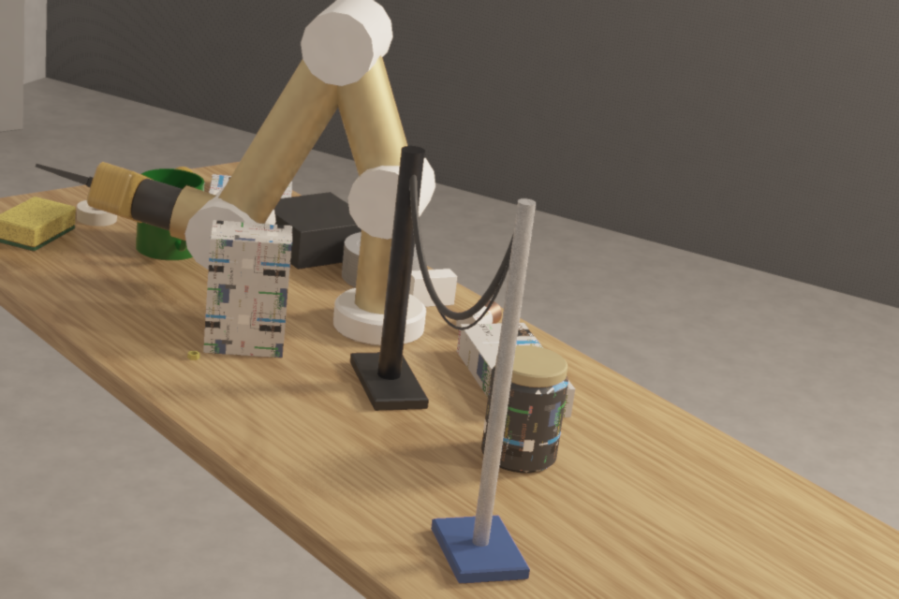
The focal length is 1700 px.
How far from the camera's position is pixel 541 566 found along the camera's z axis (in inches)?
67.70

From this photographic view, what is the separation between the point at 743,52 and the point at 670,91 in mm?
237

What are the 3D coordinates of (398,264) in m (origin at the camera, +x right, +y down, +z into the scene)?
(-0.059, -0.041, 1.979)

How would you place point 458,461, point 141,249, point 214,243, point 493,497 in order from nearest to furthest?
point 493,497, point 458,461, point 214,243, point 141,249

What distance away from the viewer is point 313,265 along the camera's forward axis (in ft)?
7.77

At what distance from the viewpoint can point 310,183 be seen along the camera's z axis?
16.450ft

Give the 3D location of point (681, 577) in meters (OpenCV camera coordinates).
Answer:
(0.235, 0.282, 1.731)

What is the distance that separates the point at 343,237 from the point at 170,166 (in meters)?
2.74

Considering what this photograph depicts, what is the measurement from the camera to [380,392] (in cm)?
200.4

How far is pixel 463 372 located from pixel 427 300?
0.20m

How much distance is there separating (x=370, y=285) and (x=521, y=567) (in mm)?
570

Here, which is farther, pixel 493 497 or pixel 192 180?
pixel 192 180

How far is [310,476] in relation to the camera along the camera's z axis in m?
1.83

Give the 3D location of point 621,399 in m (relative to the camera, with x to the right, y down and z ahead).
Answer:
(0.211, 0.123, 2.094)

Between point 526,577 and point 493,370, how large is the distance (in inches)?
10.98

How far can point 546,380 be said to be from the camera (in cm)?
184.9

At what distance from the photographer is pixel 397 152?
209.1 centimetres

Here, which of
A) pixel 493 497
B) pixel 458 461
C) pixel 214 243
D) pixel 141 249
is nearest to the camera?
pixel 493 497

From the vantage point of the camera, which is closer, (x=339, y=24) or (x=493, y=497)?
(x=493, y=497)

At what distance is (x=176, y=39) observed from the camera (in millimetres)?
5400

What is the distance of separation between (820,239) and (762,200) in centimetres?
19.0

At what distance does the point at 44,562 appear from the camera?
3.04 metres

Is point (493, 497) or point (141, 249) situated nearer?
point (493, 497)
